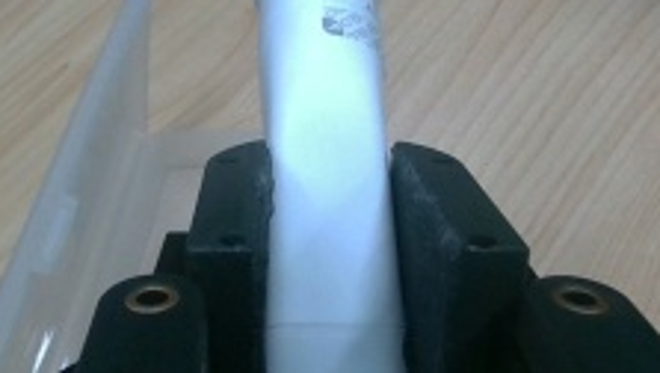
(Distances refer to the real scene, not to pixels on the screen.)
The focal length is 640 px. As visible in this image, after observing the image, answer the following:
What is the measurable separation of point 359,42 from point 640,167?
141mm

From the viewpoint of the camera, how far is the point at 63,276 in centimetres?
14.9

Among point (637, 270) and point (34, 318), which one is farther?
point (637, 270)

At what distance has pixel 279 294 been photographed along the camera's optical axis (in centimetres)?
9.1

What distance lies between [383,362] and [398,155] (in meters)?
0.03

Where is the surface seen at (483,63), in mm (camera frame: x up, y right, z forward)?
(48, 60, 259)

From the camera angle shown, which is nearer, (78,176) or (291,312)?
(291,312)

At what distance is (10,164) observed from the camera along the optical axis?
26.2 cm

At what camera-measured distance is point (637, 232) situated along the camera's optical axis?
0.21 metres

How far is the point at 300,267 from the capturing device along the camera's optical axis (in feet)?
0.30

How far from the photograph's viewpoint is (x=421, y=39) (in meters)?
0.27

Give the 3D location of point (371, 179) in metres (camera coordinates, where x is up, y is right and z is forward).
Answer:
(0.001, 0.006, 0.101)

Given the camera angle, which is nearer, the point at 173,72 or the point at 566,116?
the point at 566,116

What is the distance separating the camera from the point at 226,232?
7.9 cm

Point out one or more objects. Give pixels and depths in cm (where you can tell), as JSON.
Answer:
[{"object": "white squeeze tube", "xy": [324, 134], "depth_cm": 10.5}, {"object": "clear plastic case", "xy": [87, 164]}]

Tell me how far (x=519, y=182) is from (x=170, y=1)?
19.2cm

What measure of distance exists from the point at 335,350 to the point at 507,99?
0.18 meters

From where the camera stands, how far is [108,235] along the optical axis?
217 millimetres
